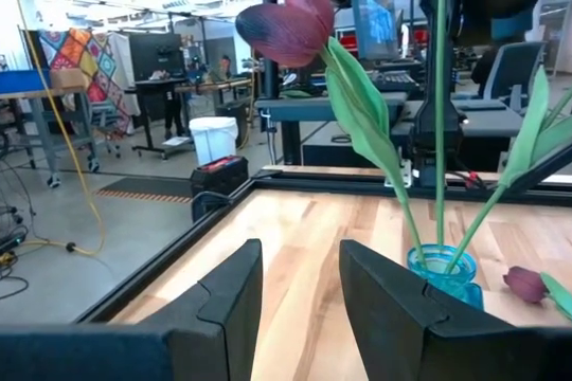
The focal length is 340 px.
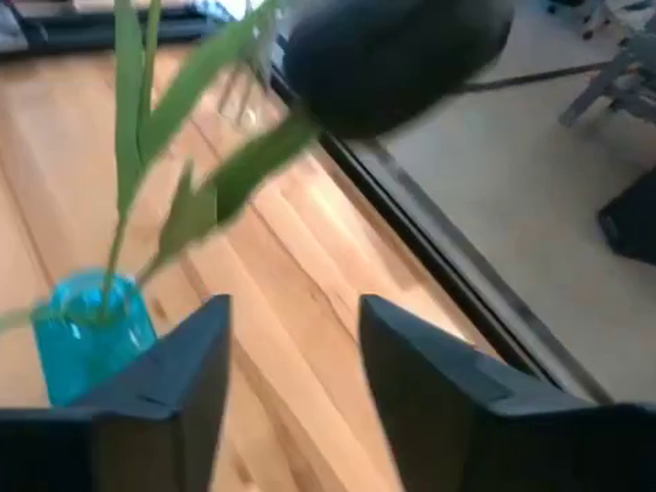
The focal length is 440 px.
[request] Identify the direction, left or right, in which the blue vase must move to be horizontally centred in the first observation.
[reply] Left
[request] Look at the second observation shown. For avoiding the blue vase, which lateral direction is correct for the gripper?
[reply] Right
